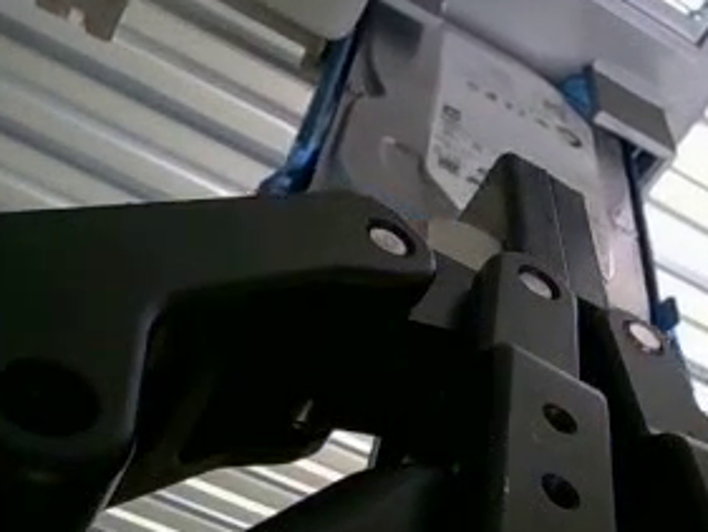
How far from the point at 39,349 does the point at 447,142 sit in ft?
0.69

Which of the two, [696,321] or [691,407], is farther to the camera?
[696,321]

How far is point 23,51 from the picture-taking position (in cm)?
38.4

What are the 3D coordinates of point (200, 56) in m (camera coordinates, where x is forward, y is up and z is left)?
(0.377, 0.077, 0.056)

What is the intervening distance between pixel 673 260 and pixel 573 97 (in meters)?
0.10

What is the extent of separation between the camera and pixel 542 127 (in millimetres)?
317

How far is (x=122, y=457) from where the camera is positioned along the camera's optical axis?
0.236 feet

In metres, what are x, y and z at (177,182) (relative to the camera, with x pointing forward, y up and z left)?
(0.408, 0.033, 0.069)

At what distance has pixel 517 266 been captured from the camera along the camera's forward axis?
0.404ft

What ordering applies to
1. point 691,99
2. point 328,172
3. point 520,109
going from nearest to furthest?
point 328,172, point 520,109, point 691,99

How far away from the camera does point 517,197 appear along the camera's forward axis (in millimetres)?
145

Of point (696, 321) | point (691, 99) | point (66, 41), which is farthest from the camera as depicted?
point (696, 321)

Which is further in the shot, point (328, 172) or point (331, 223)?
point (328, 172)

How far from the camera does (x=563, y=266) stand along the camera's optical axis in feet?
0.43

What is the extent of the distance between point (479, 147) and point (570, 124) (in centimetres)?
5.9

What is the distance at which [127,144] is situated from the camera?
40.1cm

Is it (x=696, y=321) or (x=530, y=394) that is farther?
(x=696, y=321)

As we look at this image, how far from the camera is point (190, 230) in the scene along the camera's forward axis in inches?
3.80

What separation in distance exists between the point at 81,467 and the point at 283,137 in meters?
0.33

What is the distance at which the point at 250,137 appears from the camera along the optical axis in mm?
393

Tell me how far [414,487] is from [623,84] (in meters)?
0.29

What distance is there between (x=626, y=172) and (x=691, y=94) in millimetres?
55

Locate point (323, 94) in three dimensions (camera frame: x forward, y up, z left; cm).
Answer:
(27.1, 4.6, 0.8)
